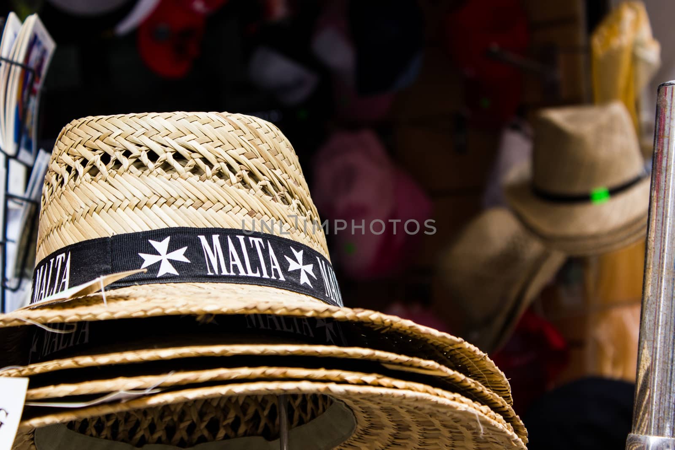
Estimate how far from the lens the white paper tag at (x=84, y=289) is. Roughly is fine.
Along the camera's viewing axis, the white paper tag at (x=84, y=289) is 23in out.

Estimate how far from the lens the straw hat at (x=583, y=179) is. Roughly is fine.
Along the camera's viewing axis, the straw hat at (x=583, y=179) is 51in out.

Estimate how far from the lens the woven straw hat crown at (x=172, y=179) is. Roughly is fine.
Along the camera's viewing axis, the woven straw hat crown at (x=172, y=179) is 26in out.

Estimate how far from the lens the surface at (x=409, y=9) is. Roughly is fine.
Along the camera's viewing axis, the surface at (x=409, y=9) is 58in out.

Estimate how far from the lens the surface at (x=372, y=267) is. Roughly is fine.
Along the camera's viewing axis, the surface at (x=372, y=267) is 61in out.

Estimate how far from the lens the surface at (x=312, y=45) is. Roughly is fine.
Along the camera's viewing axis, the surface at (x=312, y=45) is 59in out.

